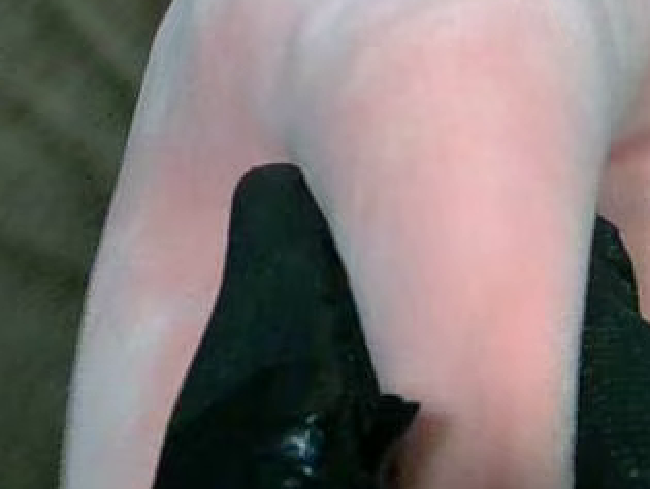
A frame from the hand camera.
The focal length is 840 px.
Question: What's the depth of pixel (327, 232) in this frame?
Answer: Around 2.7in.

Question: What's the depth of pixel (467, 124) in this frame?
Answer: Around 2.5in.

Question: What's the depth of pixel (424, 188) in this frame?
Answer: Around 2.5in.

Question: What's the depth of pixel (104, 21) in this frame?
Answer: Around 16.2in.

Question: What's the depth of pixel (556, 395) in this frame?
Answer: Around 2.4in.

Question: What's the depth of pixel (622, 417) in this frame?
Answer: Around 2.4in.

